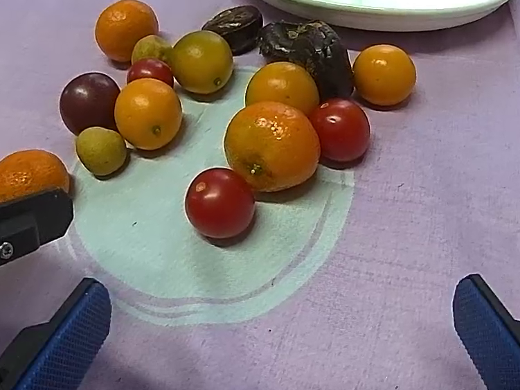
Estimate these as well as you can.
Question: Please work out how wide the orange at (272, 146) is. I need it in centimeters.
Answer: About 4.1cm.

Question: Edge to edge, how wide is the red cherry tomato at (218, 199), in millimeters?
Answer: About 29mm.

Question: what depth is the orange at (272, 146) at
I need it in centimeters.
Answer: About 17.8cm.

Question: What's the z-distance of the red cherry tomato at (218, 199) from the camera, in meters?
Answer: About 0.171m.

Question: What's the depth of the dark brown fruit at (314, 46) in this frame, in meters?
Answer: About 0.215m.

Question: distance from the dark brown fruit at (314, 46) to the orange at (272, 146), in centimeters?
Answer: About 6.8cm.

